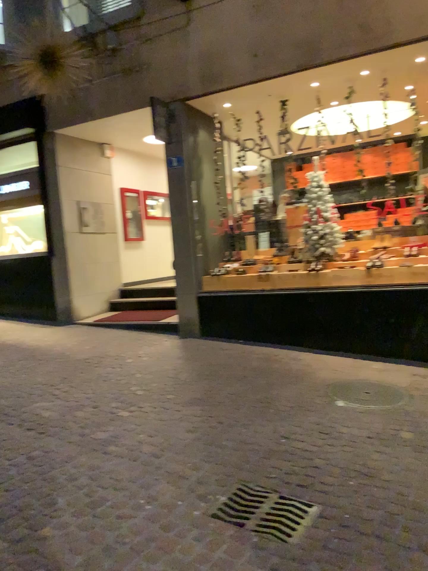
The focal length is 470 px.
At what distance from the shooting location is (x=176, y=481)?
2.74 meters

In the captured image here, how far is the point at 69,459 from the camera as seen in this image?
299cm

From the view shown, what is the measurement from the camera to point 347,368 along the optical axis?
4.95m

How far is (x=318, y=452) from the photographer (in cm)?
306

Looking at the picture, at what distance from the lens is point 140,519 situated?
2.37m

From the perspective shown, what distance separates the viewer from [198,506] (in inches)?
98.7

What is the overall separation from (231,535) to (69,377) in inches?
110

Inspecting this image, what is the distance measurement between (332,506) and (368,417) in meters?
1.27

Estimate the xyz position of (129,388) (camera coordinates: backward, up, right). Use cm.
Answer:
(-432, -99, -77)

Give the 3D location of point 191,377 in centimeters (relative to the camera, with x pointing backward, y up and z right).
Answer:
(-466, -96, -21)

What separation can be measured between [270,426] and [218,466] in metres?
0.69

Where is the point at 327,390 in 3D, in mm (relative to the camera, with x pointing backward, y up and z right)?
(-4230, -994, 1026)

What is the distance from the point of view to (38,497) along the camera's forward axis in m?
2.56

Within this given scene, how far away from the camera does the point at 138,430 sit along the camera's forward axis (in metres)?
3.42

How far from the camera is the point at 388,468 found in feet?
9.37
